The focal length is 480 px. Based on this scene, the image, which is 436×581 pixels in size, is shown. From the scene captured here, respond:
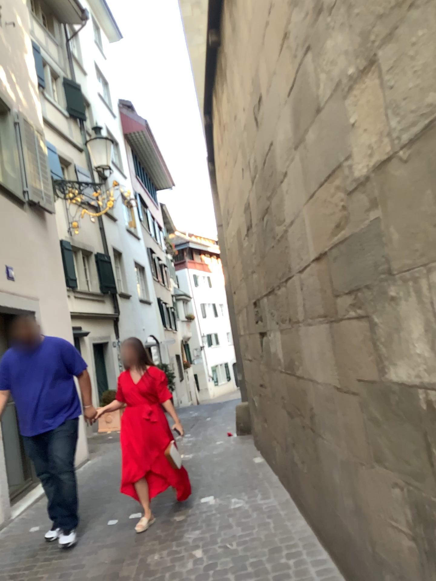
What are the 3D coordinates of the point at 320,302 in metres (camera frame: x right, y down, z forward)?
(0.50, 0.08, 2.30)

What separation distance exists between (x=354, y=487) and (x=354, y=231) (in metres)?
1.12

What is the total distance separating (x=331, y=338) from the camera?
218cm

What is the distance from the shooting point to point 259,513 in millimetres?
3559

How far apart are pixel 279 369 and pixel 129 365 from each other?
1.40 metres

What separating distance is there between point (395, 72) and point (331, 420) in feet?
5.25

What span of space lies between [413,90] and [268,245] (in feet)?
7.21

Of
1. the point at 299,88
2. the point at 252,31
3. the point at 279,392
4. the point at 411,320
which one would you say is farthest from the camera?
the point at 279,392

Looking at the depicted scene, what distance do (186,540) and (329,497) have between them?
1.37 meters

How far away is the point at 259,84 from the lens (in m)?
3.10

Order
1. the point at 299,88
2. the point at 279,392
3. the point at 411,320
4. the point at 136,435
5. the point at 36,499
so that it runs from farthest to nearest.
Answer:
1. the point at 36,499
2. the point at 136,435
3. the point at 279,392
4. the point at 299,88
5. the point at 411,320

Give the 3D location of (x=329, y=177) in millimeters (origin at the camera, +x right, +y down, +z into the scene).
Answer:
(455, -435, 1940)

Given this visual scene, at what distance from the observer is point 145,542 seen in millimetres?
3453

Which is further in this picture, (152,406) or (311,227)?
(152,406)

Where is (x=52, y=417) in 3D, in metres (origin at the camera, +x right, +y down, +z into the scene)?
(-1.33, 1.07, 3.85)

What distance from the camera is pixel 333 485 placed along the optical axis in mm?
2385

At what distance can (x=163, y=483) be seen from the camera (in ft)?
13.5

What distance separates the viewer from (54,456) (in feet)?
12.6

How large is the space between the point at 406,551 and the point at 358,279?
0.95 metres

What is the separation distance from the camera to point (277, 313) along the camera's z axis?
11.2 ft

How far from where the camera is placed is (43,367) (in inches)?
152

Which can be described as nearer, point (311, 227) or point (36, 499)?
point (311, 227)

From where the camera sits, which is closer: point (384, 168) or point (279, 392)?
point (384, 168)
